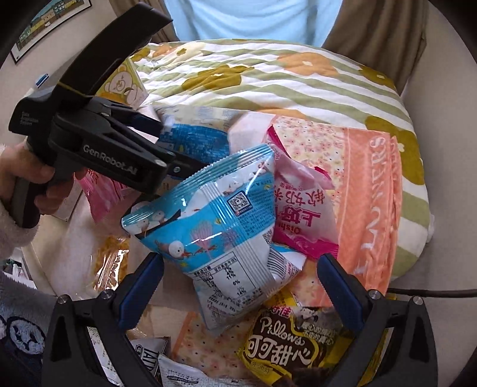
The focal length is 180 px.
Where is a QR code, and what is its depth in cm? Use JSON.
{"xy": [239, 203], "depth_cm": 11.1}
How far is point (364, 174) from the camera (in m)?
0.184
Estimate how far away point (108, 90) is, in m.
0.201
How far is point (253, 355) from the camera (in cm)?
9.7
